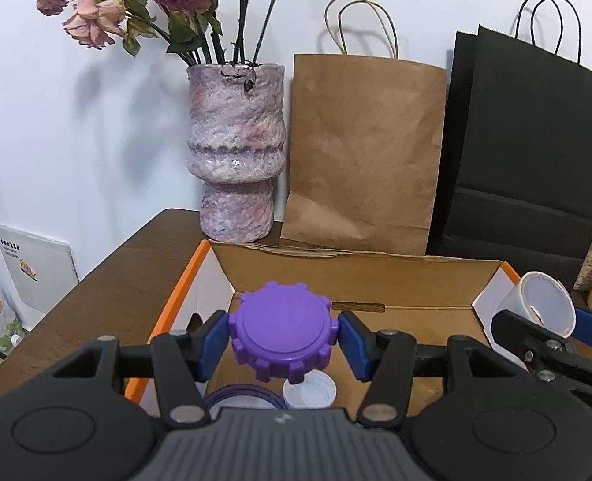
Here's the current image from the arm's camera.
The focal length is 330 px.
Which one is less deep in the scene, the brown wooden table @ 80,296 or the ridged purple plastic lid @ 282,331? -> It's the ridged purple plastic lid.
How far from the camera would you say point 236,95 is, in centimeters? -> Somewhere near 34.7 centimeters.
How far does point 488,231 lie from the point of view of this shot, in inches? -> Looks like 14.7 inches.
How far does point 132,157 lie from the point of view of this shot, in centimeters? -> 54.9 centimeters, roughly.
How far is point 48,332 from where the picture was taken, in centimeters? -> Estimated at 26.5 centimeters.
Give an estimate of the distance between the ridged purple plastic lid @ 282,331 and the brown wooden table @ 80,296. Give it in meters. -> Just about 0.307 meters.
